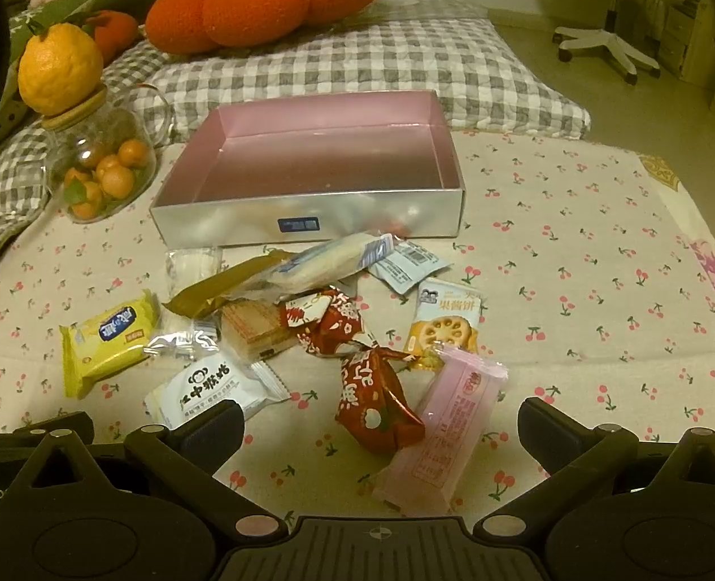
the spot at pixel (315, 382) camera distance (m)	0.258
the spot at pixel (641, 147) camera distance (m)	1.064
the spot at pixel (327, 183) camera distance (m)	0.390
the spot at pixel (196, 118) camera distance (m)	0.460
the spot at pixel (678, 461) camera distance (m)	0.061
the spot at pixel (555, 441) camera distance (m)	0.096
